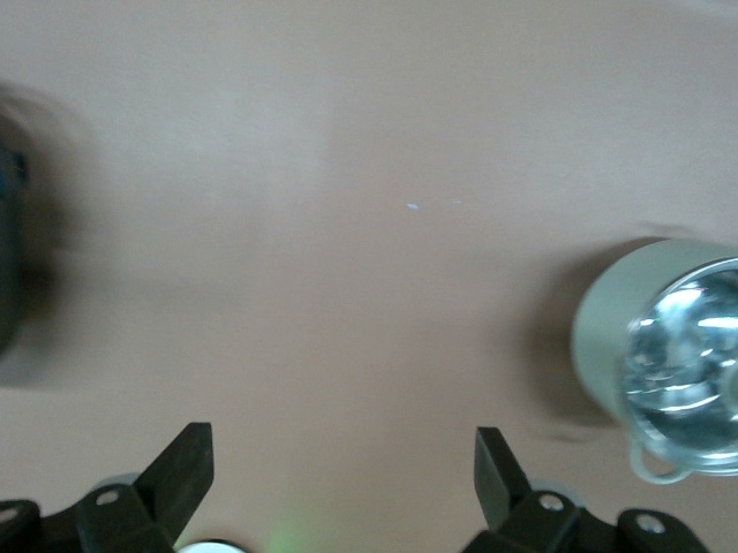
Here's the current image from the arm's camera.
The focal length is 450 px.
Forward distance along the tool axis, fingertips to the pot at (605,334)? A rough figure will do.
It's 33cm.

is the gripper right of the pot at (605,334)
No.

